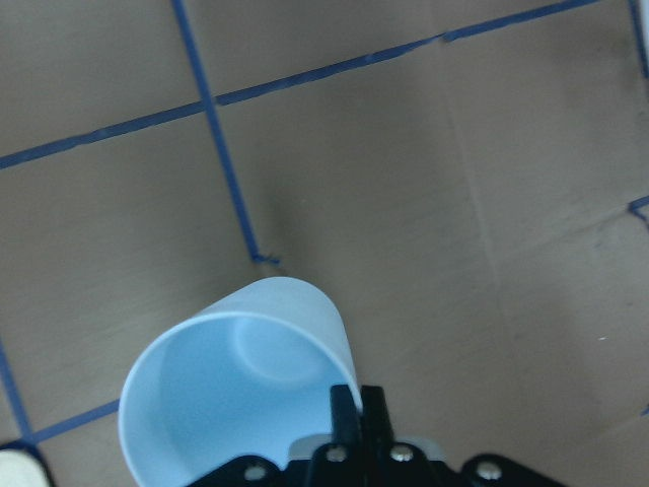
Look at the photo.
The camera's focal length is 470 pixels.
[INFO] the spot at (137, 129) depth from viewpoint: 439 millimetres
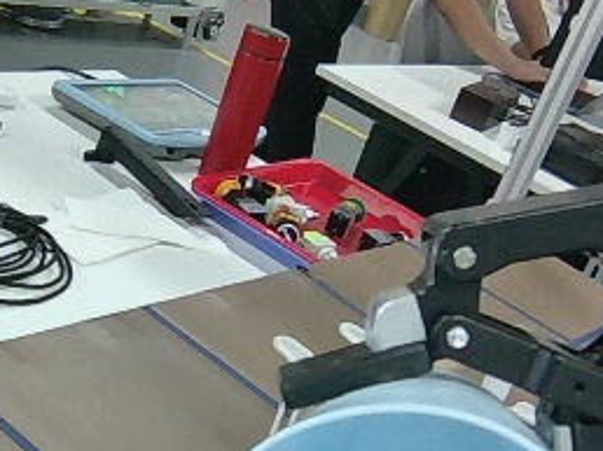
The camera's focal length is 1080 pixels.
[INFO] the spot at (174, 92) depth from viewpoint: 1731 millimetres
